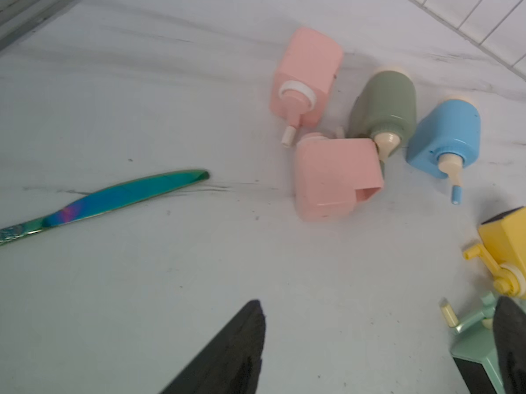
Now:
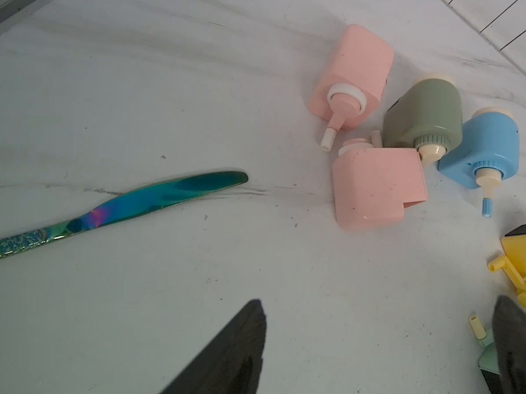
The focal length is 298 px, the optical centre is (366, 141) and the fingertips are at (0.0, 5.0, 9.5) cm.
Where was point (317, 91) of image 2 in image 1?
[273, 91]
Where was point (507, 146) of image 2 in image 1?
[466, 131]
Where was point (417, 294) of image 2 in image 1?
[383, 282]
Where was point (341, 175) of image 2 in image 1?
[298, 167]
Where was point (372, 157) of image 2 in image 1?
[323, 147]
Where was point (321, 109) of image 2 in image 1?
[279, 108]
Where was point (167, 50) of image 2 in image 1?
[137, 66]
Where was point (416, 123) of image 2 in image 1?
[369, 114]
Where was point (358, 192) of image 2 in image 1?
[308, 181]
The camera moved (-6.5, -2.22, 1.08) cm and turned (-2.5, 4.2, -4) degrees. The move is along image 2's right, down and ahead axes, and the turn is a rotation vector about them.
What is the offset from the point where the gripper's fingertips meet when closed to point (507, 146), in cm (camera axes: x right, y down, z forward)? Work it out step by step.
Same point in image 1: (466, 131)
Lens distortion: small
Corrected for the turn = (466, 131) rotated by (2.5, -4.2, 4) degrees = (443, 124)
Parallax in x = 443 - 507 = -64 px
Pixels from centre = 443 - 366 = 77 px
Depth = (focal length * move right - pixels from centre * move ahead) / parallax = (298 * (-6.5) - 77 * 1.08) / (-64) = (-1937 - 83.16) / (-64) = -2020.16 / (-64) = 31.6 cm
Right of the camera = (x - centre x) * depth / focal length = (507 - 366) * 31.6 / 298 = 15.0 cm
Down from the camera = (y - centre y) * depth / focal length = (146 - 141) * 31.6 / 298 = 0.5 cm
Offset = (right, down, depth) - fingertips = (15.0, 0.5, 31.6) - (0.0, 5.0, 9.5) = (15.0, -4.5, 22.1) cm
Between the fingers? no
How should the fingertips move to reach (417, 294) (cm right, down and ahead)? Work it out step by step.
Same point in image 1: (383, 282)
Lens distortion: small
Corrected for the turn = (383, 282) rotated by (2.5, -4.2, 4) degrees = (352, 266)
Parallax in x = 352 - 417 = -65 px
Pixels from centre = 352 - 366 = -14 px
Depth = (focal length * move right - pixels from centre * move ahead) / parallax = (298 * (-6.5) - (-14) * 1.08) / (-65) = (-1937 - (-15.12)) / (-65) = -1921.88 / (-65) = 29.6 cm
Right of the camera ~ 4.9 cm
Down from the camera ~ 14.2 cm
Offset = (right, down, depth) - fingertips = (4.9, 14.2, 29.6) - (0.0, 5.0, 9.5) = (4.9, 9.2, 20.1) cm
Between the fingers? no
